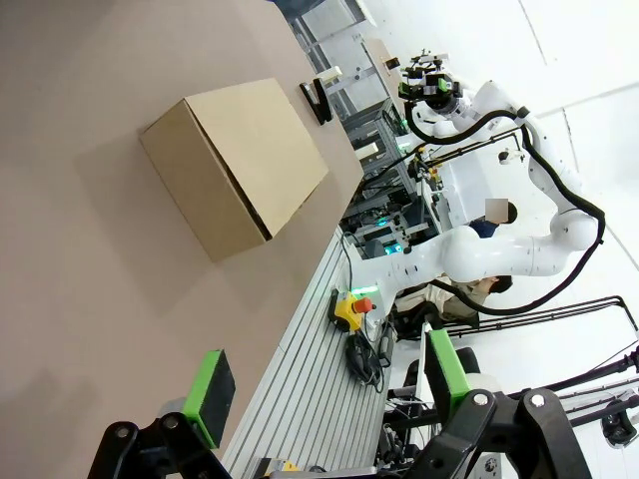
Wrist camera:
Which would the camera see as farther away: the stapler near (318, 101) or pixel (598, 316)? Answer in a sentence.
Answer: Of the two, the stapler near (318, 101) and pixel (598, 316), the farther is pixel (598, 316).
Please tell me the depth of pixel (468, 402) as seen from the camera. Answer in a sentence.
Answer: Relative to the camera, pixel (468, 402) sits at a depth of 9.6 cm.
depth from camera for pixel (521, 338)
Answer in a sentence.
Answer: Relative to the camera, pixel (521, 338) sits at a depth of 248.5 cm.
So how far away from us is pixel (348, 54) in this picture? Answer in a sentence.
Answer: Measured from the camera, pixel (348, 54) is 350.4 cm away.
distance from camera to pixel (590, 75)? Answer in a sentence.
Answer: Pixel (590, 75) is at a depth of 292.4 cm.
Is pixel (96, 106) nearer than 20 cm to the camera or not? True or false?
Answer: false
